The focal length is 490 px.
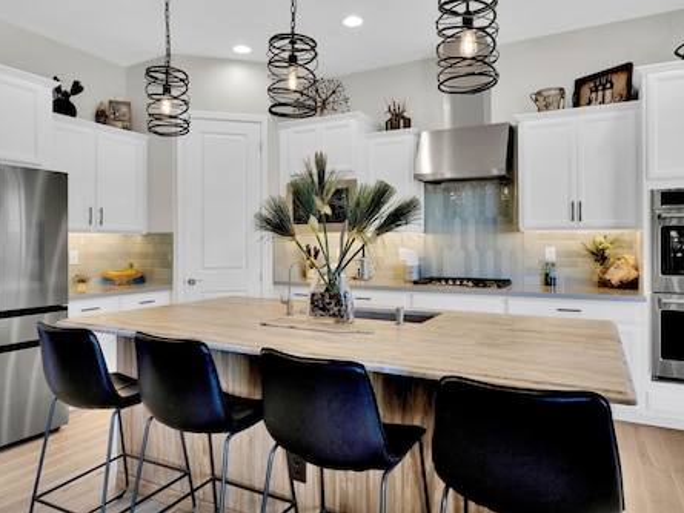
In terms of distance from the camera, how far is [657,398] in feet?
11.4

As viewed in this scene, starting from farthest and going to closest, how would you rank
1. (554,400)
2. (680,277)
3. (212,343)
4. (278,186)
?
(278,186) → (680,277) → (212,343) → (554,400)

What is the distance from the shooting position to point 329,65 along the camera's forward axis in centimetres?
490

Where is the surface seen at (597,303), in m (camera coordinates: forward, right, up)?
(3.58, 1.84, -0.34)

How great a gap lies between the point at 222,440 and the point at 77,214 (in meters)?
2.81

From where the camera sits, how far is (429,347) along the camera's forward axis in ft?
5.75

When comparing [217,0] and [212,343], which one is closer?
[212,343]

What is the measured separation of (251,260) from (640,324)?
3336mm

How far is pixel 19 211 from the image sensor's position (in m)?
3.18

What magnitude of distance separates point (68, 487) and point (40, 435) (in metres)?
0.90

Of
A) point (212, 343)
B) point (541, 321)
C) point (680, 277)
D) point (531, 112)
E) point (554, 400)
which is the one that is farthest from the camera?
point (531, 112)

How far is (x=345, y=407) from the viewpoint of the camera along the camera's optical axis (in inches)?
56.6

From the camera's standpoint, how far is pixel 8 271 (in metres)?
3.13

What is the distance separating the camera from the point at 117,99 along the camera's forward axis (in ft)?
16.1

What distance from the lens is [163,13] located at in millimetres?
3871

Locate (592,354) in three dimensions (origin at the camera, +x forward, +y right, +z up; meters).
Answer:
(1.65, 0.83, -0.32)

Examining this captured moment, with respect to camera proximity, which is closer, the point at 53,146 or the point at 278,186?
the point at 53,146

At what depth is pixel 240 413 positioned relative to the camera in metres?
1.87

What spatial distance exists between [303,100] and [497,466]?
199 centimetres

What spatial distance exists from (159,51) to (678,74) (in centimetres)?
427

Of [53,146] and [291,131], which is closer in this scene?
[53,146]

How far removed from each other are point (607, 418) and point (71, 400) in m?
1.96

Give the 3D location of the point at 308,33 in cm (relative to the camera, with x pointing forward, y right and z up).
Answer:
(418, -29, 190)
